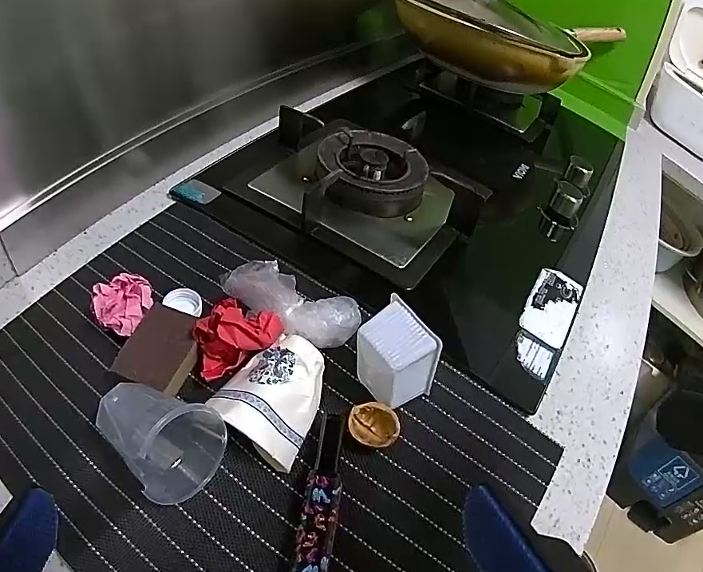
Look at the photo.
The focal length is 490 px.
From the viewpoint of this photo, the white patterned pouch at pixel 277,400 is 0.314 m away.
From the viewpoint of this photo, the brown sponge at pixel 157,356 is 0.330 m away.
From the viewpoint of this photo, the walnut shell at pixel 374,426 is 0.340 m away.
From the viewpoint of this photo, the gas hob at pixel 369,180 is 0.487 m away.
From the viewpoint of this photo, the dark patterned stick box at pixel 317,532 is 0.267 m away.
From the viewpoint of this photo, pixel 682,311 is 1.115 m away.
